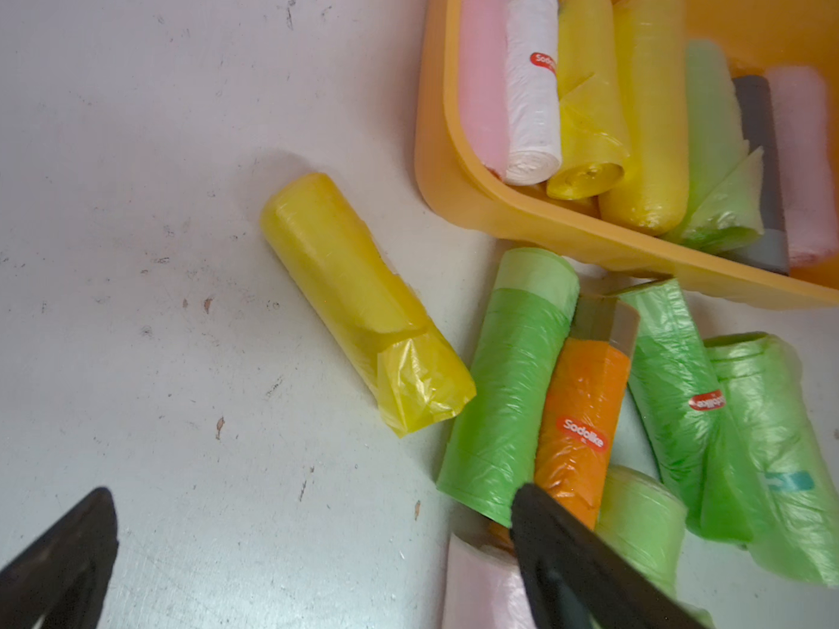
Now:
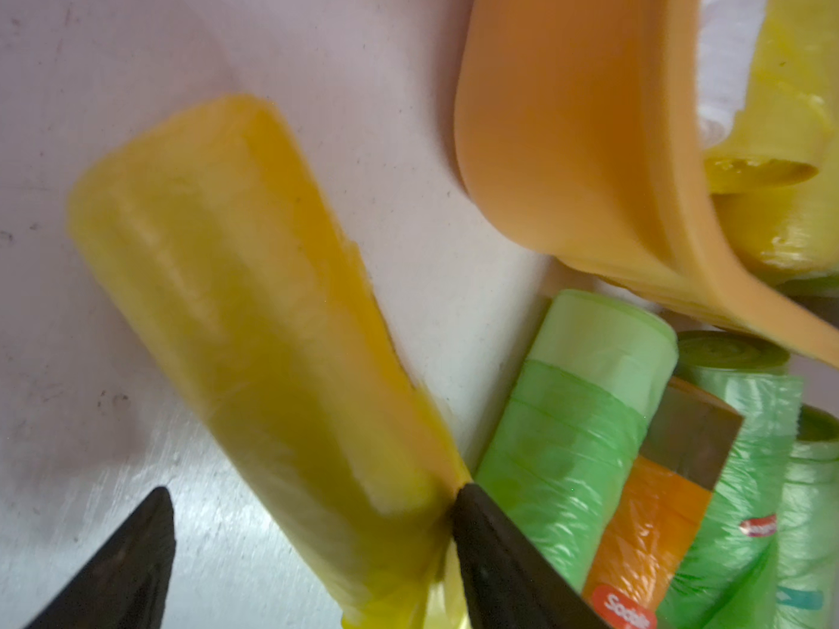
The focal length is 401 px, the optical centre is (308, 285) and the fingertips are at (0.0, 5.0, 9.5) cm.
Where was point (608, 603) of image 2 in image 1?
[566, 424]
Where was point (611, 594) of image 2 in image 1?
[566, 419]
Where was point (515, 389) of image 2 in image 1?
[486, 312]
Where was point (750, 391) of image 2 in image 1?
[651, 302]
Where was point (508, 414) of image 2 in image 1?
[483, 326]
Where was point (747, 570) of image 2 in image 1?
[708, 438]
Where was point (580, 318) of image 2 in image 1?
[511, 262]
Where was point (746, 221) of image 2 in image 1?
[618, 204]
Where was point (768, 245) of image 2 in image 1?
[632, 213]
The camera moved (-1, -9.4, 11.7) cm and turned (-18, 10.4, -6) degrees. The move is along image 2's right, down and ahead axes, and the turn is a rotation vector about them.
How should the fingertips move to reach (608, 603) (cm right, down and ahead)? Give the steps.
In image 1: (566, 424)
Lens distortion: small
Corrected for the turn = (566, 424) rotated by (18, -10.4, 6) degrees = (454, 305)
Disparity in y = 305 - 603 = -298 px
Pixels from centre = 305 - 285 = 20 px
Depth = (focal length × move down - pixels from centre × move ahead) / disparity = (401 × (-9.4) - 20 × 11.7) / (-298) = (-3769.4 - 234) / (-298) = -4003.4 / (-298) = 13.4 cm
Right of the camera ≈ 10.1 cm
Down from the camera ≈ 10.0 cm
From the fingertips = (right, down, depth) - fingertips = (10.1, 10.0, 13.4) - (0.0, 5.0, 9.5) = (10.1, 5.0, 3.9) cm
Between the fingers? no
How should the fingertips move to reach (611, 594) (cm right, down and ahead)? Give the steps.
In image 1: (566, 419)
Lens distortion: small
Corrected for the turn = (566, 419) rotated by (18, -10.4, 6) degrees = (455, 301)
Disparity in y = 301 - 594 = -293 px
Pixels from centre = 301 - 285 = 16 px
Depth = (focal length × move down - pixels from centre × move ahead) / disparity = (401 × (-9.4) - 16 × 11.7) / (-293) = (-3769.4 - 187.2) / (-293) = -3956.6 / (-293) = 13.5 cm
Right of the camera ≈ 10.2 cm
Down from the camera ≈ 9.8 cm
From the fingertips = (right, down, depth) - fingertips = (10.2, 9.8, 13.5) - (0.0, 5.0, 9.5) = (10.2, 4.8, 4.0) cm
Between the fingers? no
